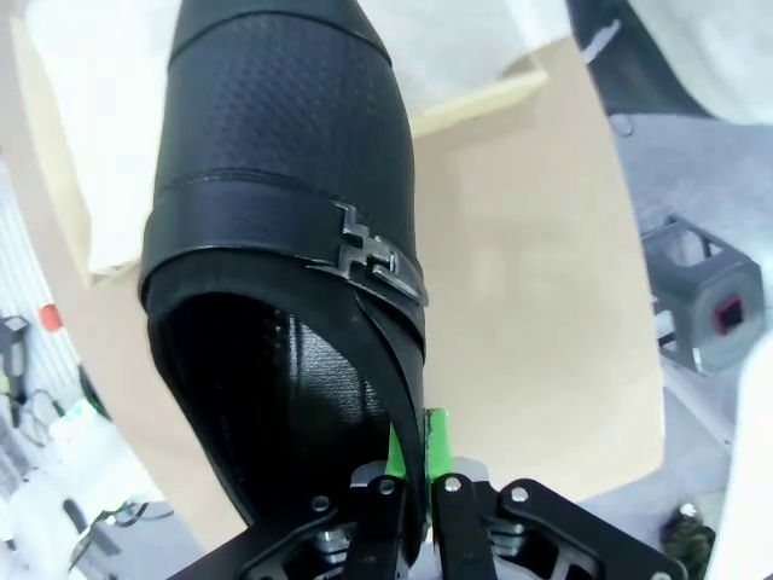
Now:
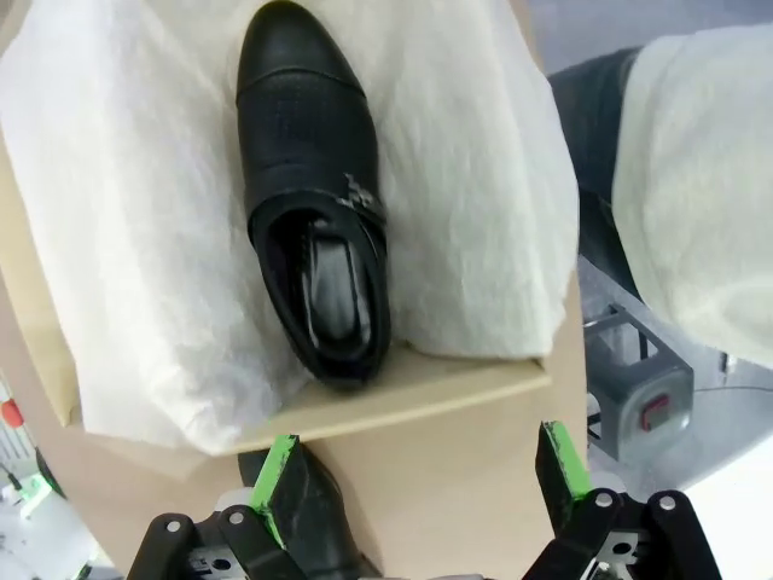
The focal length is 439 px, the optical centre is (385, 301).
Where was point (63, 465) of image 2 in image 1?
[95, 355]
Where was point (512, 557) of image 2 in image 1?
[580, 422]
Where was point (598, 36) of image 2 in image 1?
out of view
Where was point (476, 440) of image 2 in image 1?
[514, 252]
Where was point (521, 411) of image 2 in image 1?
[558, 215]
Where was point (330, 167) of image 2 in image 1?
moved
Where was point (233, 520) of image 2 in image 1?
on the gripper
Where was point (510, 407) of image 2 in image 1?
[545, 210]
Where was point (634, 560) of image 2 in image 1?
on the gripper
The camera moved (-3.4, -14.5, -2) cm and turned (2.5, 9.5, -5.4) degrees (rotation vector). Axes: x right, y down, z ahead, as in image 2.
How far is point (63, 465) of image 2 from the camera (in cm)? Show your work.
In image 1: (95, 355)
Lens distortion: too large to triangulate
Estimated depth ≈ 38.4 cm
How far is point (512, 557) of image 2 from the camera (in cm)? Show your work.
In image 1: (580, 422)
Lens distortion: too large to triangulate
Estimated depth ≈ 43.5 cm
